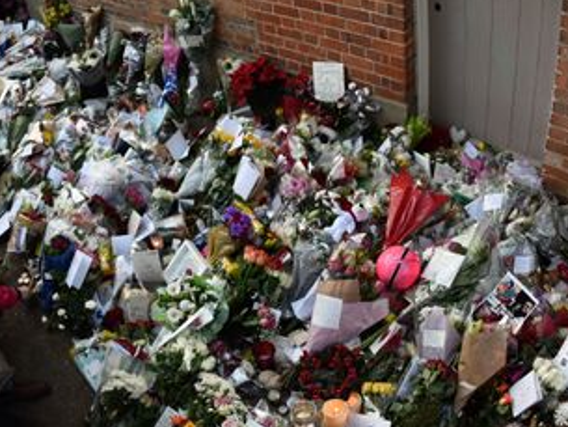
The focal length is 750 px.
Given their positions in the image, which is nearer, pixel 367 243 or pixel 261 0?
pixel 367 243

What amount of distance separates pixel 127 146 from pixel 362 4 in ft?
7.86

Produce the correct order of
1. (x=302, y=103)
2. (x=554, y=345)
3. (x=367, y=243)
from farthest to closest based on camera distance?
(x=302, y=103) → (x=367, y=243) → (x=554, y=345)

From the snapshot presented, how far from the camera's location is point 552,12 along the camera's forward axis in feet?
14.6

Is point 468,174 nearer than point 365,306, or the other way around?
point 365,306

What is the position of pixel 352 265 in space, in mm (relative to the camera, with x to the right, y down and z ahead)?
(407, 299, 4516)

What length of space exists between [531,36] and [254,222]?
215cm

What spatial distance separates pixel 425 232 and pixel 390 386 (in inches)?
43.0

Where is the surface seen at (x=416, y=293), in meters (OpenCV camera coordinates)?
(0.76, 0.45, 4.44)

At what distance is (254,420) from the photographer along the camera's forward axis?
162 inches

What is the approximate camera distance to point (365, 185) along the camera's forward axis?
5.17 m

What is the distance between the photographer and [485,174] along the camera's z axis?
5106 millimetres

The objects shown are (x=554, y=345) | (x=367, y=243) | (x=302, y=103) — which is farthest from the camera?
(x=302, y=103)

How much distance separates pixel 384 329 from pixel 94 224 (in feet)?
7.85

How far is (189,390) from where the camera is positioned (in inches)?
166

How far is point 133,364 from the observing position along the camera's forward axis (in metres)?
4.42

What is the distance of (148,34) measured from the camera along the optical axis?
7.53 meters

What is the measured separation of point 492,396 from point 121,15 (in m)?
5.71

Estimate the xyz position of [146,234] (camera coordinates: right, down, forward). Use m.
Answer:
(-0.98, 0.14, 5.38)

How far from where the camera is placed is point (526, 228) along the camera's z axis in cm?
459

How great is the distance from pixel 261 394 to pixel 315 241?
999mm

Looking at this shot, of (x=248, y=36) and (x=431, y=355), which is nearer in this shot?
(x=431, y=355)

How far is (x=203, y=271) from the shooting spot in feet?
16.0
